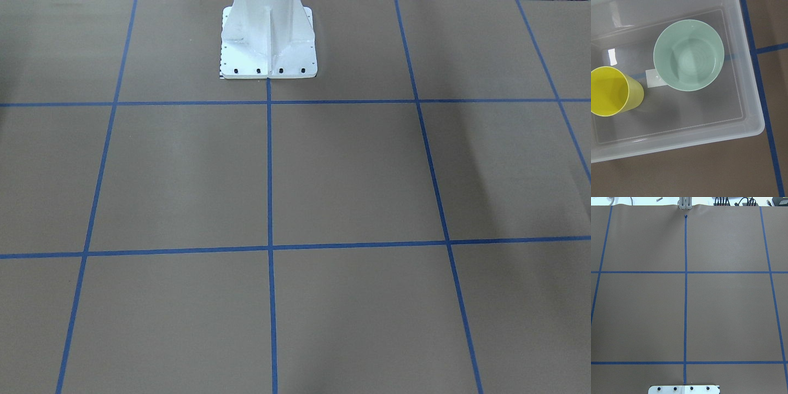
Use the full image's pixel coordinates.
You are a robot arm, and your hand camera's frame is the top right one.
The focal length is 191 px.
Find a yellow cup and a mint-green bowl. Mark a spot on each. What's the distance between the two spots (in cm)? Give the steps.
Yellow cup: pixel (606, 91), depth ≈ 33.6 cm
Mint-green bowl: pixel (689, 55), depth ≈ 36.2 cm
Difference across the image ≈ 16.0 cm
Depth difference = 36.2 - 33.6 = 2.6 cm
Total distance = √(difference across the image² + depth difference²) = √(16.0² + 2.6²) = 16.2 cm
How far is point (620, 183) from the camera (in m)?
0.370
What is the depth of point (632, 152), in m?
0.272
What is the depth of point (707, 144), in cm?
35.6
